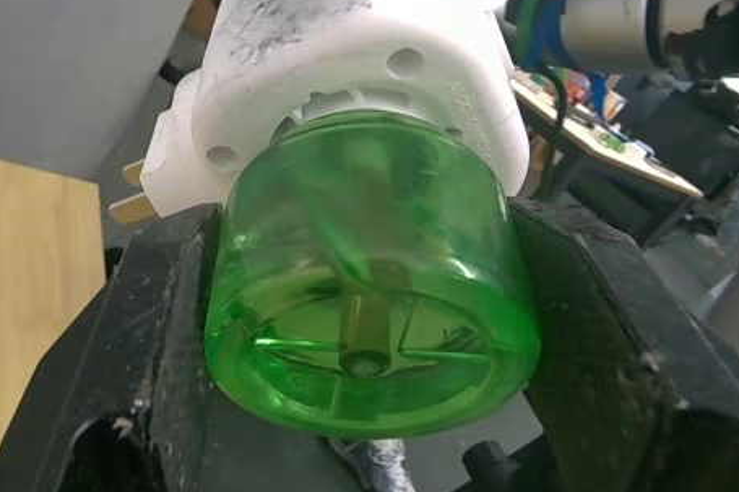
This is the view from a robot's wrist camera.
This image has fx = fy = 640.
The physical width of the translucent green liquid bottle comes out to 39 mm.
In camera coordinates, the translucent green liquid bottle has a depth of 76 mm.
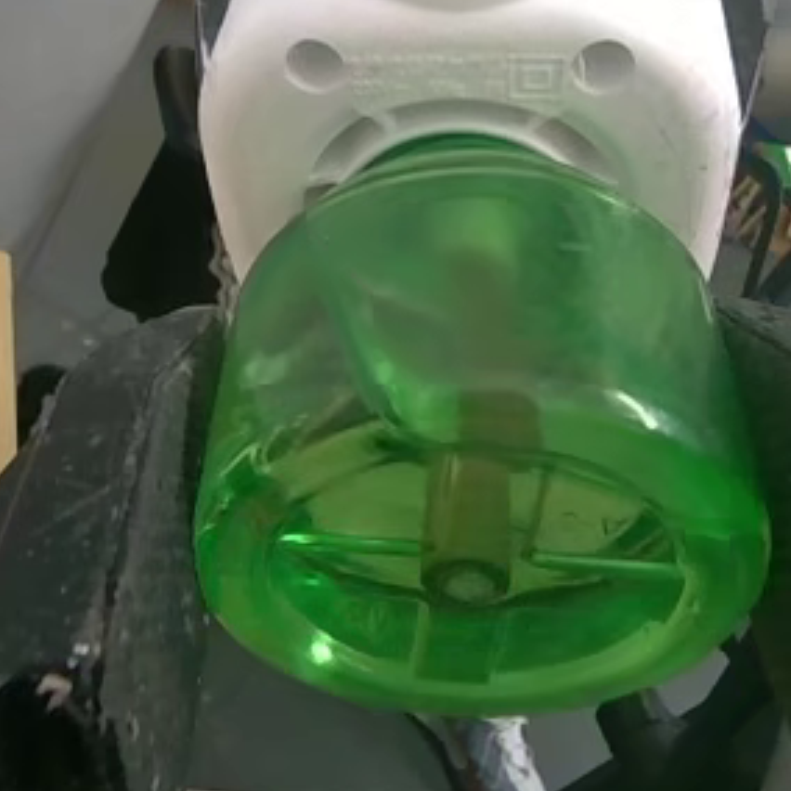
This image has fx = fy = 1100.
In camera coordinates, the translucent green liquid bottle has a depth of 78 mm.
